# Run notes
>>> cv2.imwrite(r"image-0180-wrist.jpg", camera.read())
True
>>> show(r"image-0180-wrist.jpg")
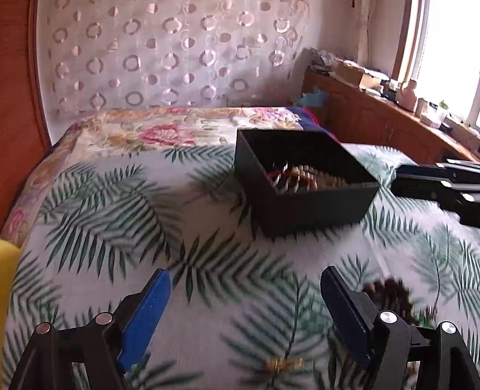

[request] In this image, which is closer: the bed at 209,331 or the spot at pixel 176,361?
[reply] The spot at pixel 176,361
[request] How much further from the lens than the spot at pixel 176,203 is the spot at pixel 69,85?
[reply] 46.7 inches
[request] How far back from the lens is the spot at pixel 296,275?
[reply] 7.4 inches
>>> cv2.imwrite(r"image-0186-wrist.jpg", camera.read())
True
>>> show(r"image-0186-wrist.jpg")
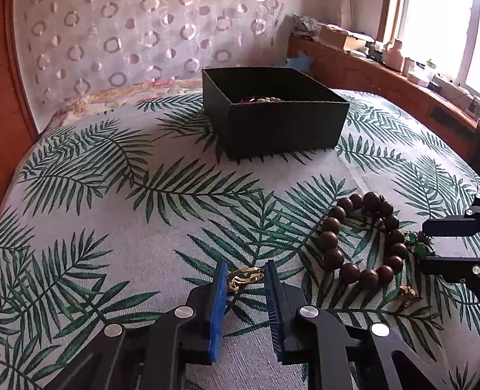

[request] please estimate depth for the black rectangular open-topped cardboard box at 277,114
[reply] 7.6 inches
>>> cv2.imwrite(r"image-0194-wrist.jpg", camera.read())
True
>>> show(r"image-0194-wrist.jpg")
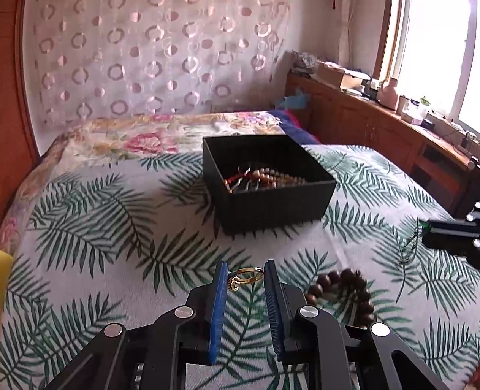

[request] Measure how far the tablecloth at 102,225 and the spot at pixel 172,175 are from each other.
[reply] 4.9 inches
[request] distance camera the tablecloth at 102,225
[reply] 9.3 inches
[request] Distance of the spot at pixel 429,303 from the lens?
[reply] 7.0 inches
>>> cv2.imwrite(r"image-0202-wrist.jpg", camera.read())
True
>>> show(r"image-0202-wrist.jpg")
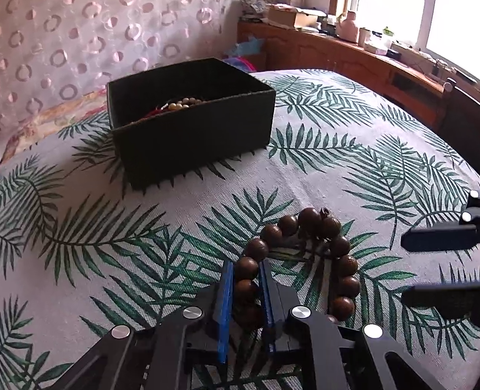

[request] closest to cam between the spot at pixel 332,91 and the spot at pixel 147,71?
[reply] The spot at pixel 147,71
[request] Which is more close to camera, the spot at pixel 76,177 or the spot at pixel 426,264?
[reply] The spot at pixel 426,264
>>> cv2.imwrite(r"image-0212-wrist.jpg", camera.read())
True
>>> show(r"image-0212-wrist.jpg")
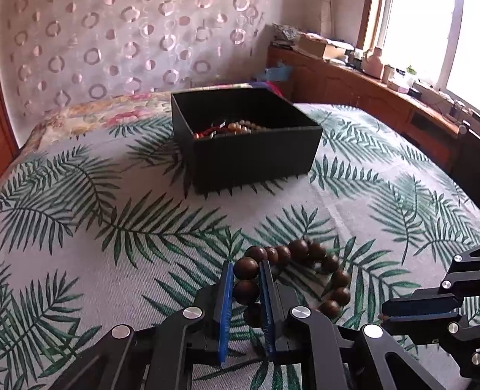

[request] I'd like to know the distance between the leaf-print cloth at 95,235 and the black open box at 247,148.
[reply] 5.8 inches
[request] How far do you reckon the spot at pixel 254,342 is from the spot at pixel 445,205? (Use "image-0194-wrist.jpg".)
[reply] 65.9 inches
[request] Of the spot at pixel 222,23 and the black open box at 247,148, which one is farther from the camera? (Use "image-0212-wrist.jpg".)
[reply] The spot at pixel 222,23
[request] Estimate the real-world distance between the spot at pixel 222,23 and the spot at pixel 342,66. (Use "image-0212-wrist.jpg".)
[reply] 42.6 inches
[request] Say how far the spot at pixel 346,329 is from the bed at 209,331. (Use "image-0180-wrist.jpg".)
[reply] 4.1 inches
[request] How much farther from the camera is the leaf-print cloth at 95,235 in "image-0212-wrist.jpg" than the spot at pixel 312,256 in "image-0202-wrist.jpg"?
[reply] 1.1 inches
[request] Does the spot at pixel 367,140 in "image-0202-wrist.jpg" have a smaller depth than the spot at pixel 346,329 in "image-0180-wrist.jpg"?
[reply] No
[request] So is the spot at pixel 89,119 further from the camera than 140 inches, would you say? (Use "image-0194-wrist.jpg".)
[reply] No
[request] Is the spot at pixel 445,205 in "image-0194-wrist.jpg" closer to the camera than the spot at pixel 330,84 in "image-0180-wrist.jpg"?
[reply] Yes
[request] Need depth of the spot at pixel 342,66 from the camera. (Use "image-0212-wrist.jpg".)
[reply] 54.7 inches
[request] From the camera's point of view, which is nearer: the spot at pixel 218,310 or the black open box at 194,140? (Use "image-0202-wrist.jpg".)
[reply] The spot at pixel 218,310
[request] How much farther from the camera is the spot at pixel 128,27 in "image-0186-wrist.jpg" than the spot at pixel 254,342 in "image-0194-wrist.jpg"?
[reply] 47.3 inches
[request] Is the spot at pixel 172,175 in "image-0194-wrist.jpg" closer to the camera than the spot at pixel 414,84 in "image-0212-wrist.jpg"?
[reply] Yes
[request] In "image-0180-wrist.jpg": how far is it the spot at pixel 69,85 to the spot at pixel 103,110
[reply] 17.0 inches
